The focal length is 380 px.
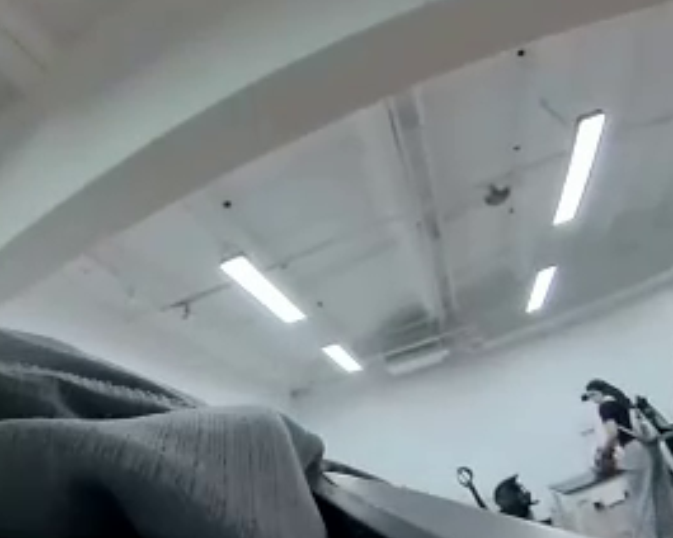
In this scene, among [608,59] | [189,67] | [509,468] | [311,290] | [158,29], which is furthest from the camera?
[509,468]

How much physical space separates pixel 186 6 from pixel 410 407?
241.30 inches

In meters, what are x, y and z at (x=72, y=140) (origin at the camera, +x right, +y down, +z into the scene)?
(-1.010, -0.513, 1.246)

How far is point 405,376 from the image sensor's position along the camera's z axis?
20.935ft

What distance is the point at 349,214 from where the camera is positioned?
365.5 centimetres

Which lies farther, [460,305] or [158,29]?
[460,305]

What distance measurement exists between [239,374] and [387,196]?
3534 mm

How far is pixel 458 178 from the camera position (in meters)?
3.942

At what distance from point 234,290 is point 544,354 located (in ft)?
16.153

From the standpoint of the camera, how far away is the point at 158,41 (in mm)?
1334

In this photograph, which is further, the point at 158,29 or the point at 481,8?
the point at 158,29

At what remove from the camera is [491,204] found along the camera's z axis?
9.941ft

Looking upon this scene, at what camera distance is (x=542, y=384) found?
5.682 meters

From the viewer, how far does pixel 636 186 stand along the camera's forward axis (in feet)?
15.526

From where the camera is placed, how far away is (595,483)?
125.57 inches

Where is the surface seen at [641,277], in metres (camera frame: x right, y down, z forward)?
(4.940, 0.113, 5.531)

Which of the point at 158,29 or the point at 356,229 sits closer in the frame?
the point at 158,29

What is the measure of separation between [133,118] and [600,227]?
20.937 ft

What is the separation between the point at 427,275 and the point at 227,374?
10.100 feet

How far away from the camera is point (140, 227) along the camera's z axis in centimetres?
295.8

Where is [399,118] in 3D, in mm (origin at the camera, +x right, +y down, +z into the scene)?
(497, -1143, 2839)

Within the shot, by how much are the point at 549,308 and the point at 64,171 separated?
6577mm

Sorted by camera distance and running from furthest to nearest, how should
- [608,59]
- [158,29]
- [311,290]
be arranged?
[311,290] → [608,59] → [158,29]
